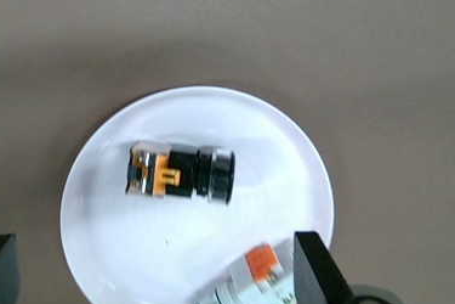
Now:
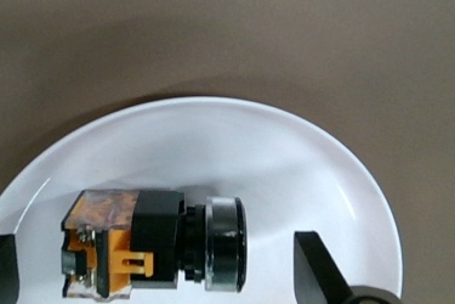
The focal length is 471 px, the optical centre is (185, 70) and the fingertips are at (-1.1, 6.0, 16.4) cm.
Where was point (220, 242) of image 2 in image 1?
[218, 173]
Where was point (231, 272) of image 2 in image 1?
[223, 191]
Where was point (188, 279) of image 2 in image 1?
[198, 194]
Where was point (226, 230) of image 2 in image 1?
[223, 167]
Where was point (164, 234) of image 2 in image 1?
[187, 164]
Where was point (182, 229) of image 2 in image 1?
[197, 163]
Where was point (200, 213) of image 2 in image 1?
[209, 157]
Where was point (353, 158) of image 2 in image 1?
[307, 140]
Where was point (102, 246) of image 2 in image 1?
[152, 164]
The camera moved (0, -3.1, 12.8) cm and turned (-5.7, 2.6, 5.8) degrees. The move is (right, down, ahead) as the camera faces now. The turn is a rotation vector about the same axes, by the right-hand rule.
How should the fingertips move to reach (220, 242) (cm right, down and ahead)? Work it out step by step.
In image 1: (218, 173)
Lens distortion: small
Without the rotation = (218, 173) rotated by (5.7, -2.6, -5.8) degrees = (204, 122)
Disparity in y = 122 - 242 = -120 px
Pixels from centre = 122 - 70 = 52 px
Depth = (focal length * move down - pixels from centre * move ahead) / disparity = (471 * (-3.1) - 52 * 12.8) / (-120) = (-1460.1 - 665.6) / (-120) = -2125.7 / (-120) = 17.7 cm
Right of the camera = (x - centre x) * depth / focal length = (220 - 185) * 17.7 / 471 = 1.3 cm
Down from the camera = (y - centre y) * depth / focal length = (242 - 70) * 17.7 / 471 = 6.5 cm
Offset = (right, down, depth) - fingertips = (1.3, 6.5, 17.7) - (-1.1, 6.0, 16.4) = (2.4, 0.5, 1.3) cm
Would closing now pinch that exact spot? maybe
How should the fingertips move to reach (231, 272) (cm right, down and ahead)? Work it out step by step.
In image 1: (223, 191)
Lens distortion: small
Without the rotation = (223, 191) rotated by (5.7, -2.6, -5.8) degrees = (210, 139)
Disparity in y = 139 - 272 = -133 px
Pixels from centre = 139 - 70 = 69 px
Depth = (focal length * move down - pixels from centre * move ahead) / disparity = (471 * (-3.1) - 69 * 12.8) / (-133) = (-1460.1 - 883.2) / (-133) = -2343.3 / (-133) = 17.6 cm
Right of the camera = (x - centre x) * depth / focal length = (231 - 185) * 17.6 / 471 = 1.7 cm
Down from the camera = (y - centre y) * depth / focal length = (272 - 70) * 17.6 / 471 = 7.5 cm
Offset = (right, down, depth) - fingertips = (1.7, 7.5, 17.6) - (-1.1, 6.0, 16.4) = (2.8, 1.5, 1.2) cm
Would closing now pinch that exact spot? no
